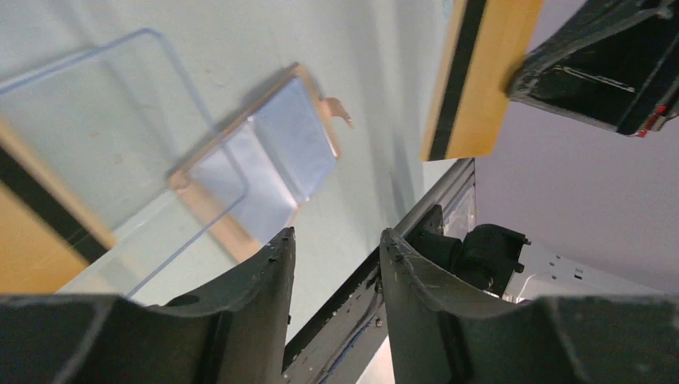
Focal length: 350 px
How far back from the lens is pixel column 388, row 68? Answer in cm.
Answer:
43.3 centimeters.
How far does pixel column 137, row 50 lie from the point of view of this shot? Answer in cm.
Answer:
20.3 centimeters.
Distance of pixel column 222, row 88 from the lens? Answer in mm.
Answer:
251 millimeters.
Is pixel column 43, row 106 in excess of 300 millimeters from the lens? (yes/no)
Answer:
No.
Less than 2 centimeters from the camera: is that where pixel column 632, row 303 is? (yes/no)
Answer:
No.
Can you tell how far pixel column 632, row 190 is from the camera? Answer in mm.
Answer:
607 millimeters.
